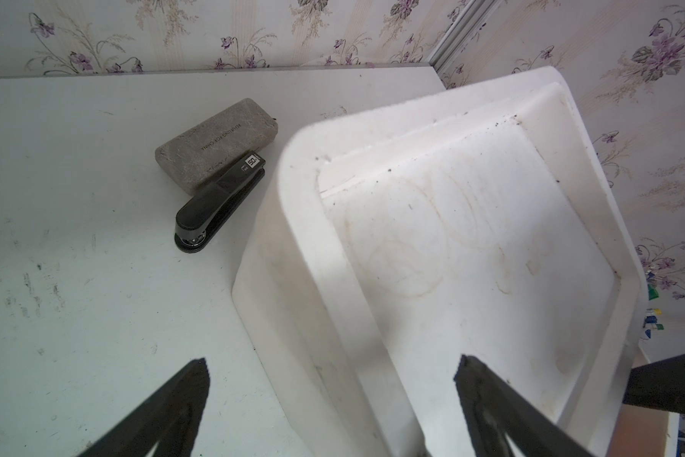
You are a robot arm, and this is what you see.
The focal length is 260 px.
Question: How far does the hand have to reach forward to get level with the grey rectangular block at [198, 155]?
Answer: The remaining forward travel before the fingers are even with the grey rectangular block at [198, 155] is 11 inches.

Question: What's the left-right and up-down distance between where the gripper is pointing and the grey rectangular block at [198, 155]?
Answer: The end effector points straight at the grey rectangular block at [198, 155] after shifting 7 inches to the left and 1 inch up.

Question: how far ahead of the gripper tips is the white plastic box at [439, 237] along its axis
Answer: Along where the gripper points, the separation between its tips and the white plastic box at [439, 237] is 3 inches.

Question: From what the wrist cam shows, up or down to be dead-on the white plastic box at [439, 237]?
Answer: To line up on the white plastic box at [439, 237], the camera view shows the gripper should go up.

